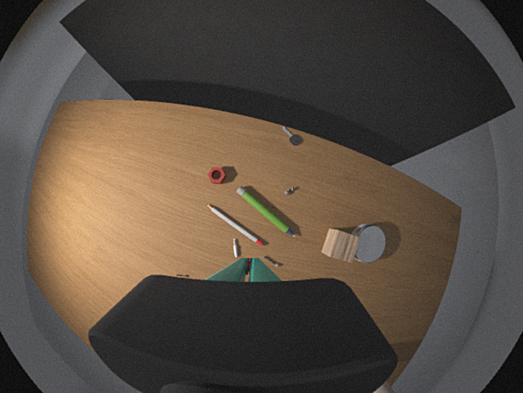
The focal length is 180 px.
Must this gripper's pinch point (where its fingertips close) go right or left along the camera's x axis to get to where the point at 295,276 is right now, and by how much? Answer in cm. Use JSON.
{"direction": "right", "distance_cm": 8.1}

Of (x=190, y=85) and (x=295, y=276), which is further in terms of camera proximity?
(x=190, y=85)

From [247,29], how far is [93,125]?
0.593 m

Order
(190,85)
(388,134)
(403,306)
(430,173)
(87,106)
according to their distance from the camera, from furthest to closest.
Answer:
1. (430,173)
2. (190,85)
3. (388,134)
4. (87,106)
5. (403,306)

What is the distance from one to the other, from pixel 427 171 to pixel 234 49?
2037 millimetres

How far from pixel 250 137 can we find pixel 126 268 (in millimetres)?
449

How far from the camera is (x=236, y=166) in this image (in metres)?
0.379

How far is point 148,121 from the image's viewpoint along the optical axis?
394 mm

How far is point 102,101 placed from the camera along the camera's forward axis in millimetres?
408

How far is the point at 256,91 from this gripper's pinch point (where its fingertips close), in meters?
0.788

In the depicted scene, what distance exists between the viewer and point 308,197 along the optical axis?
0.372 meters

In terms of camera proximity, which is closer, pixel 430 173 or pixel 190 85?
pixel 190 85

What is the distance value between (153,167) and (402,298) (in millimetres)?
735

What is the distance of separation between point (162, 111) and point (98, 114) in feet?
1.001

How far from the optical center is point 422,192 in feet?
1.231

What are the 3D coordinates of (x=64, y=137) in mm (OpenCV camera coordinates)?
(-789, -235, 396)

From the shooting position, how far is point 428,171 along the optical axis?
4.422 feet

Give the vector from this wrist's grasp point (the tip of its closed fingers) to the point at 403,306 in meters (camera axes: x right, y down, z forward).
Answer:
(0.411, 0.255, 0.186)

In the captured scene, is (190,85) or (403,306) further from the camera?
(190,85)

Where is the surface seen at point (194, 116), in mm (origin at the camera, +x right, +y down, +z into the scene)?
(-161, -193, 393)

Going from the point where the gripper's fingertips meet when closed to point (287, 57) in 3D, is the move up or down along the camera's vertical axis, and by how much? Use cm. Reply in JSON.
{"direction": "up", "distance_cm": 52.3}

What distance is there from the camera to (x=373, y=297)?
13.61 inches

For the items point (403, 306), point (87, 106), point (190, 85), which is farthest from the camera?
point (190, 85)

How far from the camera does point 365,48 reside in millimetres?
340

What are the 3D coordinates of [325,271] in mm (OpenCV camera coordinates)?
(138, 163, 355)

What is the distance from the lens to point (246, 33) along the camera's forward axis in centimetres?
41.4

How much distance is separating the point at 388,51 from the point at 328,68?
21.7 centimetres
